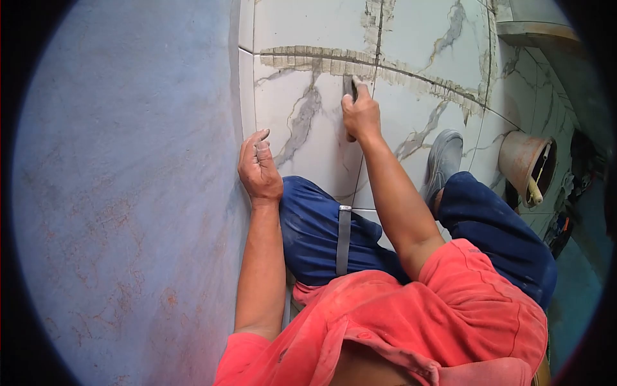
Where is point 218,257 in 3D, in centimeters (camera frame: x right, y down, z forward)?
(-14.5, 9.7, 25.6)

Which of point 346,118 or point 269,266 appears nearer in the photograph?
point 269,266

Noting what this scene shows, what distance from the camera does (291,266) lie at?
0.41 m

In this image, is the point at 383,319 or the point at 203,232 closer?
the point at 383,319

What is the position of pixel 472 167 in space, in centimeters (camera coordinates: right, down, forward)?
(53.5, -8.0, 52.0)

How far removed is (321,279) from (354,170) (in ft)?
0.95

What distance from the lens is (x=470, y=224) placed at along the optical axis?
0.933 ft

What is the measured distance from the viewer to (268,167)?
312 mm

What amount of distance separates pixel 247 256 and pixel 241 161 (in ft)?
0.54

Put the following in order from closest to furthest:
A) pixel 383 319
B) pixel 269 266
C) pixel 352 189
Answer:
pixel 383 319 < pixel 269 266 < pixel 352 189

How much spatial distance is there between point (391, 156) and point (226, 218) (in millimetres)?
308

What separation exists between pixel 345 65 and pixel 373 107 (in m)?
0.13

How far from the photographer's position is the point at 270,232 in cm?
32.6

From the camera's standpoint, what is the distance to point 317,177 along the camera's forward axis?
52.1 centimetres

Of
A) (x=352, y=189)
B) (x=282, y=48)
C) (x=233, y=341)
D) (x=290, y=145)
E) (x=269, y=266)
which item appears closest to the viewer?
(x=233, y=341)

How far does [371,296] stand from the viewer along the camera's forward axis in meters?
0.26

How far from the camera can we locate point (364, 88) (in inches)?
14.32

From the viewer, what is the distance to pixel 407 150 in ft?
1.61

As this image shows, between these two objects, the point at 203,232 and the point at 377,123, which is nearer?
the point at 203,232

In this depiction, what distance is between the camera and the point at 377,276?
12.26 inches

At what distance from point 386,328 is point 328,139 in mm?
417

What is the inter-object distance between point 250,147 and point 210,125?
8.7 cm

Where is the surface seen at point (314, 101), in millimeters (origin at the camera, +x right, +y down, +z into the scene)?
(-4, -207, 427)
